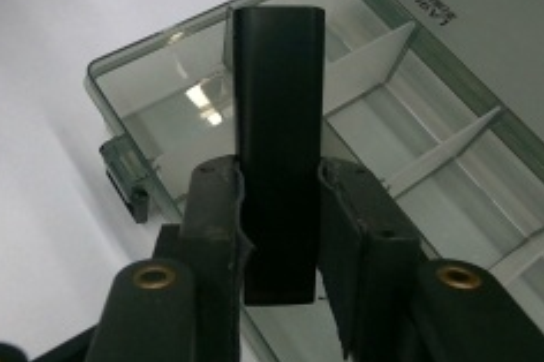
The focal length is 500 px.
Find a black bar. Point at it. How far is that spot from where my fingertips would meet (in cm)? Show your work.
Where the fingertips would meet: at (276, 199), depth ≈ 11.2 cm
Black bar: at (280, 33), depth ≈ 8.8 cm
Ahead = object depth - fingertip depth = 8.8 - 11.2 = -2.4 cm
Right of the fingertips ≈ -0.1 cm
Down from the fingertips ≈ -3.0 cm
Total distance = √(ahead² + right² + down²) = √((-2.4)² + (-0.1)² + (-3.0)²) = 3.8 cm
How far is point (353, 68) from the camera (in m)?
0.208
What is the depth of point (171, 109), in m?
0.228
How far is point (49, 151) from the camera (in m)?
0.215
